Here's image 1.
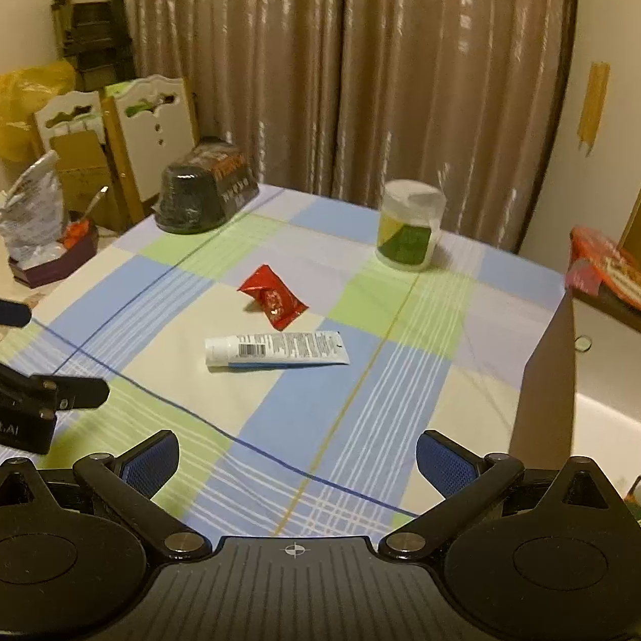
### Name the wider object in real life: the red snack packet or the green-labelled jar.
green-labelled jar

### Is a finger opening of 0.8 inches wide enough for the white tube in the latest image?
no

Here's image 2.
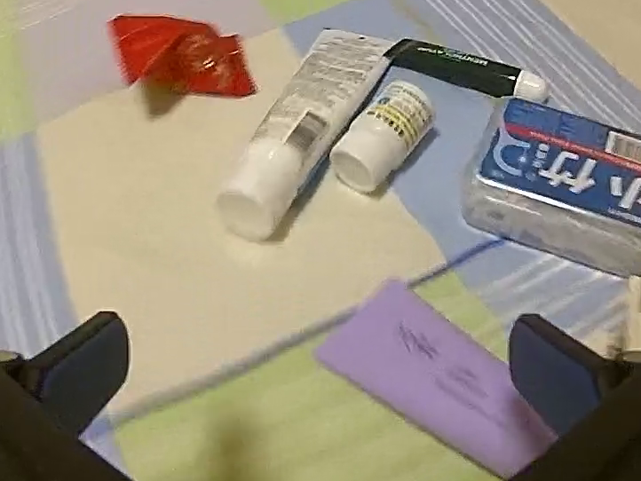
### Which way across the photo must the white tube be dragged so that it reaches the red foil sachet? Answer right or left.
left

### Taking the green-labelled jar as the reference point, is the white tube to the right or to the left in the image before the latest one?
left

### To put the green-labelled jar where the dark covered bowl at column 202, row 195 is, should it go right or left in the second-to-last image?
left

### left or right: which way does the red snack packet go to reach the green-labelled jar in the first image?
right

